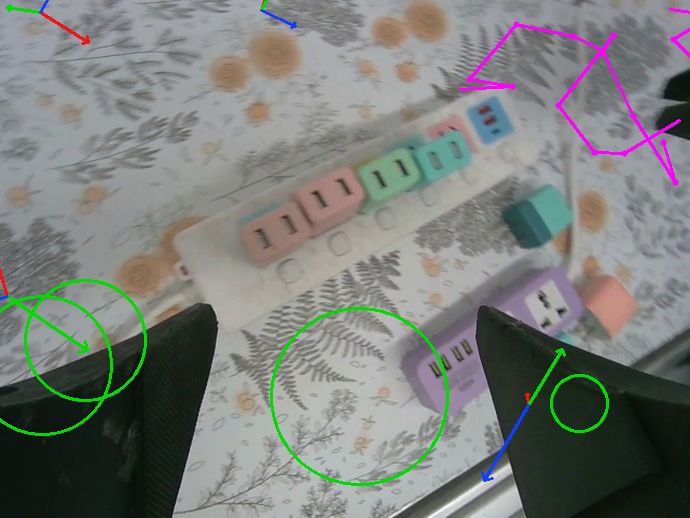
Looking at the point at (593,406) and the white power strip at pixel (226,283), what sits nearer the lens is the point at (593,406).
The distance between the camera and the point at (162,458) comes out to 10.7 centimetres.
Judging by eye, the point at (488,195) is 38.1 centimetres from the camera.
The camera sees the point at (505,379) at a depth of 12.0 centimetres.
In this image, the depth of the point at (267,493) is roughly 31.1 centimetres.
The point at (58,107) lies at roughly 30.5 centimetres from the camera.
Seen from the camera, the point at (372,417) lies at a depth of 33.5 centimetres.
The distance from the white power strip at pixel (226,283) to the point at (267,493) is 16.0 centimetres.
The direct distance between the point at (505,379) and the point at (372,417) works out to 23.4 centimetres.
